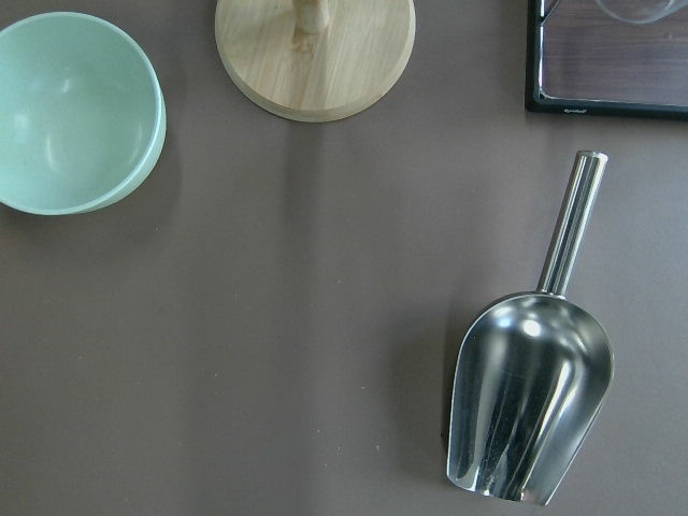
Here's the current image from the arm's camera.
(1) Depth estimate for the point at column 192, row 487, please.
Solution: The depth is 35.0 cm.
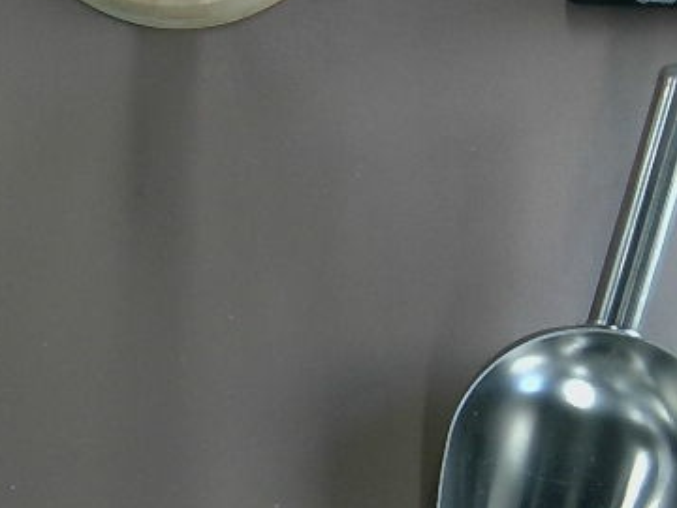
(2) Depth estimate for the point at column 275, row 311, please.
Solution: The depth is 34.9 cm.
